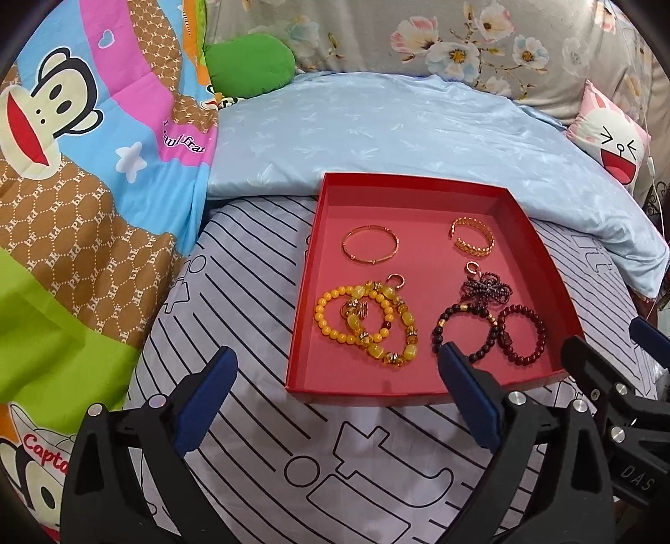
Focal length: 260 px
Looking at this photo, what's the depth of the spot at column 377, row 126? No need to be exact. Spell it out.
Forty-two centimetres

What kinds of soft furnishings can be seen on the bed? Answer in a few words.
Pillows, a cartoon blanket, a pale blue cover and a striped sheet

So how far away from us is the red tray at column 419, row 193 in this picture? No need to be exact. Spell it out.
Twenty-nine centimetres

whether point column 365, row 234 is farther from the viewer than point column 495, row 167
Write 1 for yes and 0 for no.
0

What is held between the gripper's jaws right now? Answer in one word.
Nothing

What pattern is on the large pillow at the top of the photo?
Flowers

